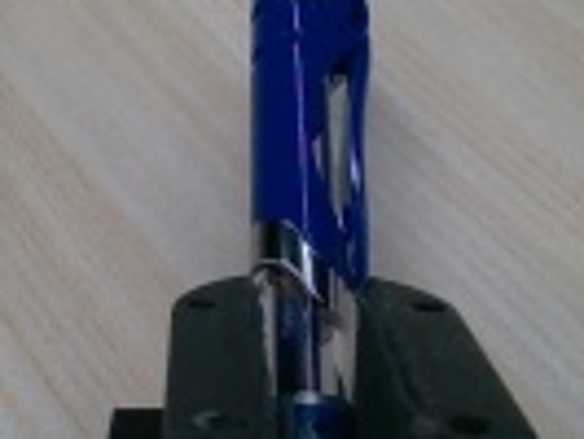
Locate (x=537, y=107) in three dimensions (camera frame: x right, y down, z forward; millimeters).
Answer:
(38, -17, 156)

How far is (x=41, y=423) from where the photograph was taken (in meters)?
0.124

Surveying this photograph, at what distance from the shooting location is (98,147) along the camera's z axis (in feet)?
0.489

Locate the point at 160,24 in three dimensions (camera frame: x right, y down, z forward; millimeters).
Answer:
(-23, -33, 164)

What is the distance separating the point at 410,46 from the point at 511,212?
3.5 cm

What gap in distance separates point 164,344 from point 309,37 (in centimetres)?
4.7

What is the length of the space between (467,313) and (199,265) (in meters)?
0.038

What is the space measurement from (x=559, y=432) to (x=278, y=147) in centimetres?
5.6

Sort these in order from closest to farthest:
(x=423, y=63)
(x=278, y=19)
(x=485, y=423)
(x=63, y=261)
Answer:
1. (x=485, y=423)
2. (x=278, y=19)
3. (x=63, y=261)
4. (x=423, y=63)

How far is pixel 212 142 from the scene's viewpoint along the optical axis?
15.0cm

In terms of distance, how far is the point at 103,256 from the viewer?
0.454ft

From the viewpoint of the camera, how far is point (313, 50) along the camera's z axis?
0.111m

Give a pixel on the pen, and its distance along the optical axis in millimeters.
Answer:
(305, 107), 105 millimeters

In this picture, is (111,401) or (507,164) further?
(507,164)

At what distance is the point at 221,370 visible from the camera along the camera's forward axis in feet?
0.260

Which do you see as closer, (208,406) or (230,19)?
(208,406)

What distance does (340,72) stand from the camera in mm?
117

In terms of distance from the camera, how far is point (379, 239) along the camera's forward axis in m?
0.142
